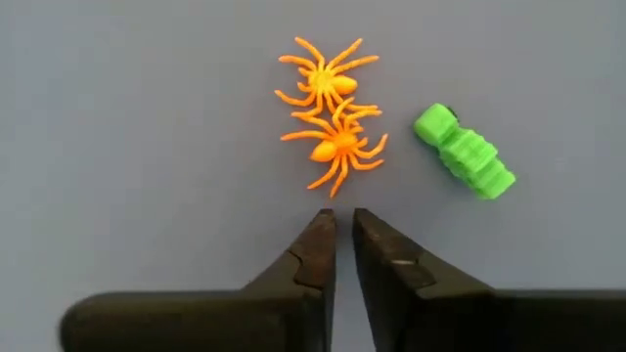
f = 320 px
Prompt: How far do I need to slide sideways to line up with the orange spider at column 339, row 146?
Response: Left 0.1cm

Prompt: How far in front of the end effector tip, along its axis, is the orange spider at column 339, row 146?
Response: 0.8cm

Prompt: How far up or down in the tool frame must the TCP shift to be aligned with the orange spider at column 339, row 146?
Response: Up 2.7cm

